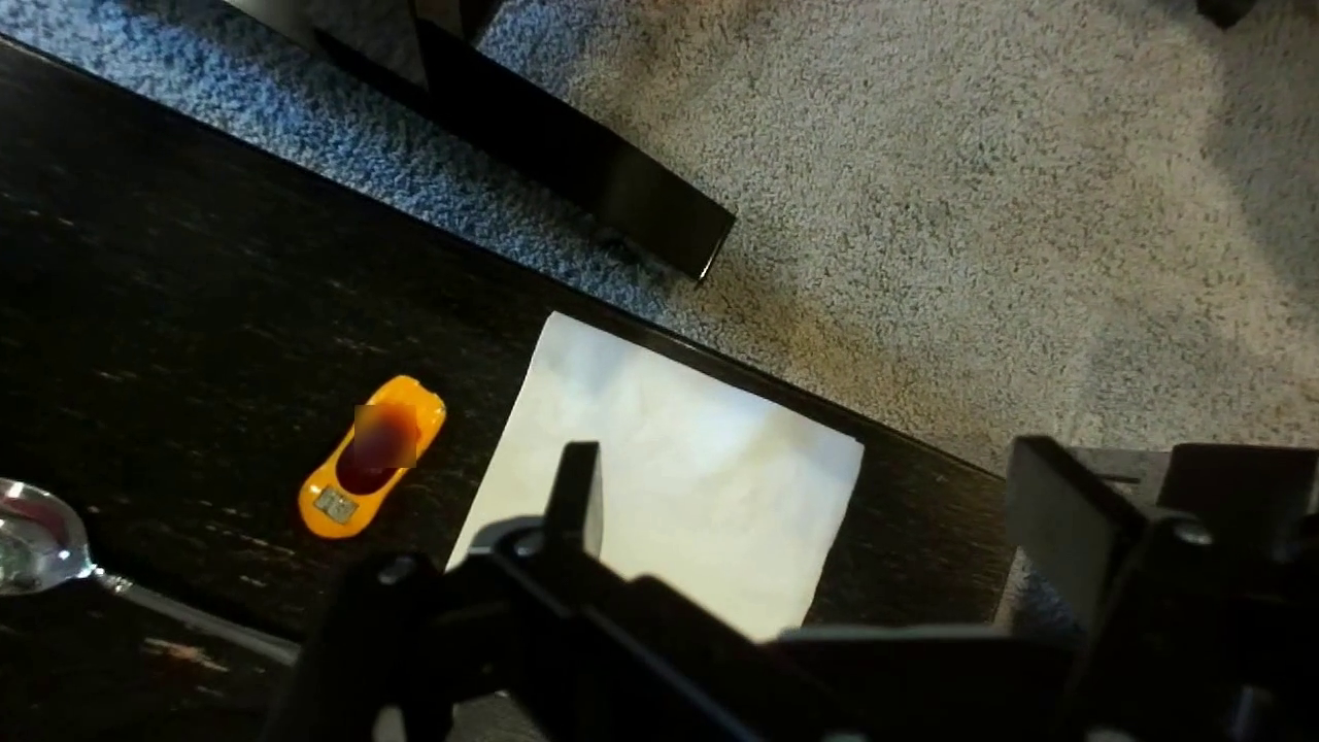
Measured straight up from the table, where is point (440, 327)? 0 millimeters.
